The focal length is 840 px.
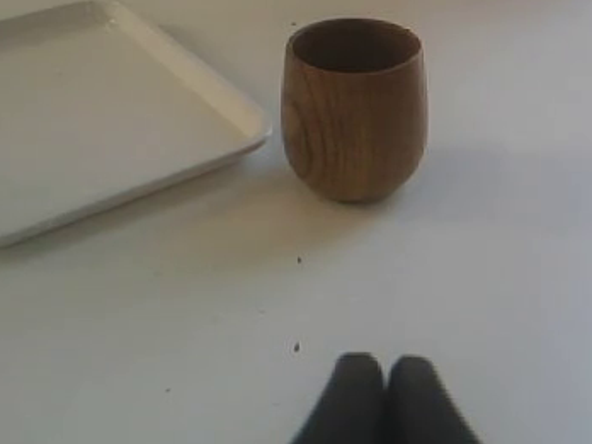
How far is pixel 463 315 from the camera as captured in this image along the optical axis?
389 millimetres

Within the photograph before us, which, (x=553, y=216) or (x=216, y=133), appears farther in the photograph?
(x=216, y=133)

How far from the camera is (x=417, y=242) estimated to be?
435 millimetres

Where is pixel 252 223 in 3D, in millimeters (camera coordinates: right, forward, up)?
(-23, 454, -1)

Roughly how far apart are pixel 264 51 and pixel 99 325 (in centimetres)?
29.6

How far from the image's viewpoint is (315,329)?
1.261ft

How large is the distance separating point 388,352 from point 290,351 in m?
0.053

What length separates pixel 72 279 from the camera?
0.422m

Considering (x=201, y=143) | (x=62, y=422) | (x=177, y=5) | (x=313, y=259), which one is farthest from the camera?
(x=177, y=5)

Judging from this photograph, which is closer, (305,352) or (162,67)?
(305,352)

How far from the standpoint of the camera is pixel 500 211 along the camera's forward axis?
17.90 inches

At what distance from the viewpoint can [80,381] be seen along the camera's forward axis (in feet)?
1.199

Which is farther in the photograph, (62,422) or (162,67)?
(162,67)

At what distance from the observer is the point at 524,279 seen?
40.8 cm

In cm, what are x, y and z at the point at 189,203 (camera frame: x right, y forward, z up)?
(-5.8, 47.2, 1.0)

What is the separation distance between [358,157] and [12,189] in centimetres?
19.4

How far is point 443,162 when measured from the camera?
19.63 inches

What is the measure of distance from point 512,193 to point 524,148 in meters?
0.052

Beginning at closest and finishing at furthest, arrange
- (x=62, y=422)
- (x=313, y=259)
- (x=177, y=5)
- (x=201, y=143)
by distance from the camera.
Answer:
(x=62, y=422)
(x=313, y=259)
(x=201, y=143)
(x=177, y=5)

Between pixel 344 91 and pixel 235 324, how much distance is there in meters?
0.126

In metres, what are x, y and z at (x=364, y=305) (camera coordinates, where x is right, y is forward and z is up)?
(0.033, 0.398, -0.040)

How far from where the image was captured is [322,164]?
1.455 feet
